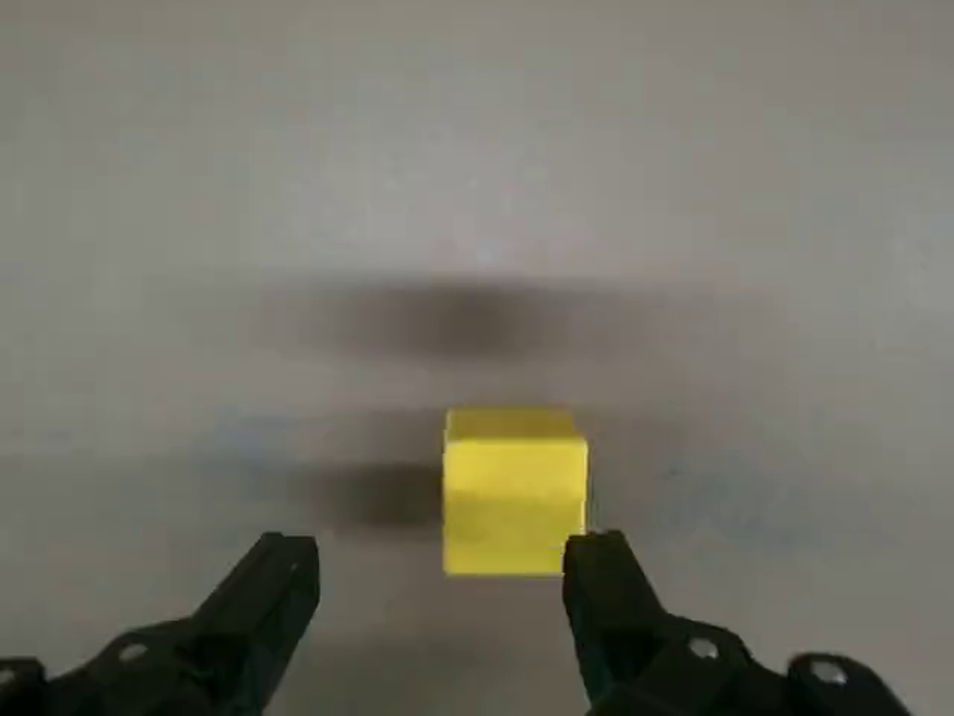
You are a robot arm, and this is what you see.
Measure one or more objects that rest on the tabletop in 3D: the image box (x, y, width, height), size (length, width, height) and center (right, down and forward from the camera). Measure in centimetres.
yellow cube: [443, 409, 144, 165], [5.1, 4.9, 4.9], [1.3, 4.7, 22.3] cm

